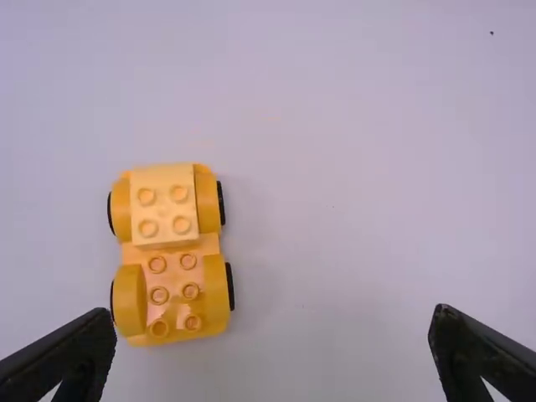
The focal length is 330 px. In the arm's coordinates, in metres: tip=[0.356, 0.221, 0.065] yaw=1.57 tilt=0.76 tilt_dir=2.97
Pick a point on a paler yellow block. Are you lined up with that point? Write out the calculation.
Paler yellow block: pixel (165, 205)
Spot straight below the gripper: (244, 315)
Offset right in the picture ≈ -0.043 m
Offset up in the picture ≈ 0.054 m
Picture right, in the arm's axes = (cos(yaw), sin(yaw)) = (cos(1.57), sin(1.57)) = (0.001, 1.000)
Picture up, in the arm's axes = (-sin(yaw), cos(yaw)) = (-1.000, 0.001)
Move = offset right × picture right + offset up × picture up = -0.043 × (0.001, 1.000) + 0.054 × (-1.000, 0.001) = (-0.054, -0.043) m
Target = tip + move = (0.356, 0.221) + (-0.054, -0.043) = (0.302, 0.178) m
Distance to move = √((-0.054)² + (-0.043)²) = 0.069 m
Lined up (within 0.02 m)? 0.069 ≥ 0.02, so no
